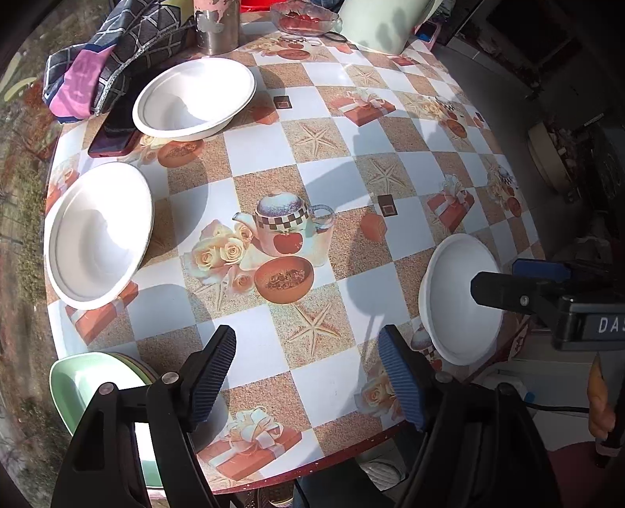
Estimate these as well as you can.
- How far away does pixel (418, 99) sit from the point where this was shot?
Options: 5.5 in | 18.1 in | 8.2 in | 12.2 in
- 12.2 in
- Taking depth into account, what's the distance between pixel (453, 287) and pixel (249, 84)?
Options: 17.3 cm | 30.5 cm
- 30.5 cm
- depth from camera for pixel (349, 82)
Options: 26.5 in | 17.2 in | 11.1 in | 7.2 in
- 11.1 in
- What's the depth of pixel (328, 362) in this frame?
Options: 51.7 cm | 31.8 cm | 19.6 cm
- 19.6 cm
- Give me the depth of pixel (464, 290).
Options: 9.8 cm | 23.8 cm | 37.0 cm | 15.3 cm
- 23.8 cm
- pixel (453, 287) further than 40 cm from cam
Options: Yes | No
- No
